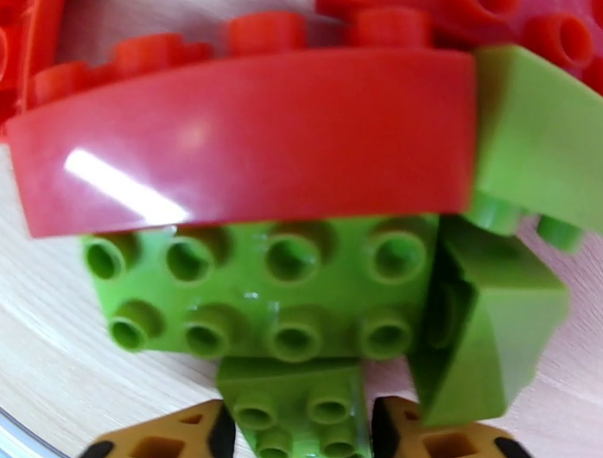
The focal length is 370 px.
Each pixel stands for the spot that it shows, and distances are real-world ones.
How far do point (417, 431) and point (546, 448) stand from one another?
12.6 centimetres

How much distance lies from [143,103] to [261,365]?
0.05 m

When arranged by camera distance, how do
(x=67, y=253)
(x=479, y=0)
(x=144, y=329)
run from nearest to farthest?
(x=479, y=0)
(x=144, y=329)
(x=67, y=253)

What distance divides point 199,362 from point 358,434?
0.152 feet

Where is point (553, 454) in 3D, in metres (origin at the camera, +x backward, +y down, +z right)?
(-0.124, 0.119, 0.135)

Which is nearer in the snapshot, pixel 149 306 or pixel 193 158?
pixel 193 158

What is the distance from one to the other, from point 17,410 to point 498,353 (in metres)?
0.20

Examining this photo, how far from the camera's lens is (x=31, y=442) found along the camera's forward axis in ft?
0.46

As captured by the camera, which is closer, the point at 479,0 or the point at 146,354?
the point at 479,0

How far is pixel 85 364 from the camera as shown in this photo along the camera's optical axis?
0.10 meters

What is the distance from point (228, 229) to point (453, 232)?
0.04 m

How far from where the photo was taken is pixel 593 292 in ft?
0.27

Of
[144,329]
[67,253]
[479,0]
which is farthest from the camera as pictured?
[67,253]

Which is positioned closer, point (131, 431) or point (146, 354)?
point (131, 431)

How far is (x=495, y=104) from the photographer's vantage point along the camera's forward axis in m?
0.04

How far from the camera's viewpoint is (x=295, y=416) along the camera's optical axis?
7.1 cm

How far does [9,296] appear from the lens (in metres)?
0.09

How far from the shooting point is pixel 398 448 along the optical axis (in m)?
0.06

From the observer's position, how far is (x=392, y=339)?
0.198 feet

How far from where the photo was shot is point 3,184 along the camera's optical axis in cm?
7.3

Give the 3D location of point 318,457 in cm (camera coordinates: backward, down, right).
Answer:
(-7.8, 5.7, 0.4)

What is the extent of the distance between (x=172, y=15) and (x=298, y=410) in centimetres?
8.5

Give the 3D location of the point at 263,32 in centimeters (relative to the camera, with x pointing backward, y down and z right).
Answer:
(-3.5, -2.1, -0.4)
